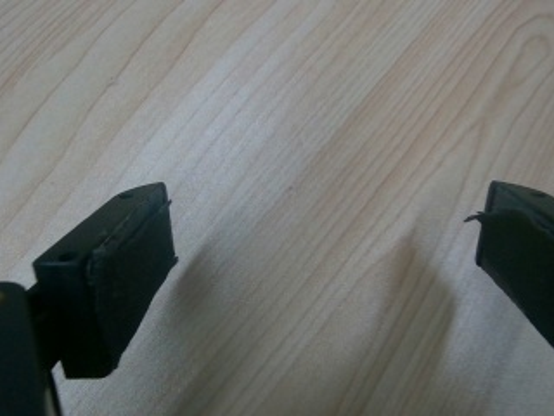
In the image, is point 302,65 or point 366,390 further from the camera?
point 302,65

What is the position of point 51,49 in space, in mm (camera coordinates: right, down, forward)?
(-82, -57, 140)

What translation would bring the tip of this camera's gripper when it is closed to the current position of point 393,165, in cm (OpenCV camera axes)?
(2.2, -1.6, 1.1)

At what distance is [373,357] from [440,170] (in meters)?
0.063

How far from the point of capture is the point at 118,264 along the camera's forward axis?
0.239 ft

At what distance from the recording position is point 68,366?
0.069 metres

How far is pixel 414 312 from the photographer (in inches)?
4.08

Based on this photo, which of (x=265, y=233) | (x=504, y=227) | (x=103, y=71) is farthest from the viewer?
(x=103, y=71)

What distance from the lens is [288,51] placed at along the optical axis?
140mm

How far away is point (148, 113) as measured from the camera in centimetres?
12.9

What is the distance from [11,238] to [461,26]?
17.4 centimetres

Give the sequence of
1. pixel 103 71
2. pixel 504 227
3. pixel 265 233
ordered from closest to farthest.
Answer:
pixel 504 227, pixel 265 233, pixel 103 71

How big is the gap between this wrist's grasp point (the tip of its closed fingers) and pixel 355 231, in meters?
0.010

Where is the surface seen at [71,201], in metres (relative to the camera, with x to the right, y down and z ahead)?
(-0.062, -0.002, 0.117)

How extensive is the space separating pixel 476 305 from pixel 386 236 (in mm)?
32

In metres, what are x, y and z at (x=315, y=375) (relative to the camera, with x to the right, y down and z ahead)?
(0.010, 0.044, 0.098)

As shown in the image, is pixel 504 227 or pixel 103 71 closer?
pixel 504 227

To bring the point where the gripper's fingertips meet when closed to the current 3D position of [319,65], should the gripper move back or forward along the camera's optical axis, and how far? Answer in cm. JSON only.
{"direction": "forward", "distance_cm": 2.7}

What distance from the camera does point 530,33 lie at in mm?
144

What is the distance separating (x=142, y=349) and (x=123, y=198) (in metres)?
0.041

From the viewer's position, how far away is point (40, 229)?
113mm

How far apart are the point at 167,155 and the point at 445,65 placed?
10.7 cm

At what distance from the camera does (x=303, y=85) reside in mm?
134

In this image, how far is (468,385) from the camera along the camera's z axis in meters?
0.097

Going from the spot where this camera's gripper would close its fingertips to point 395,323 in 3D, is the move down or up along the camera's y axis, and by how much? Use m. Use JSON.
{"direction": "down", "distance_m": 0.030}

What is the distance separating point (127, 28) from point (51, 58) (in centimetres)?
2.9
